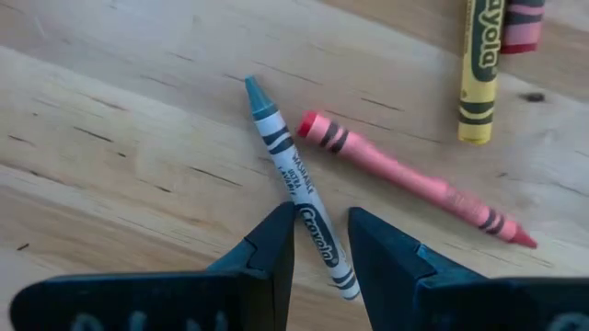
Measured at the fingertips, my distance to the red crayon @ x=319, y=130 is 34mm.
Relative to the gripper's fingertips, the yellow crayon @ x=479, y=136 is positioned 41mm right, 33mm up and 12mm back.
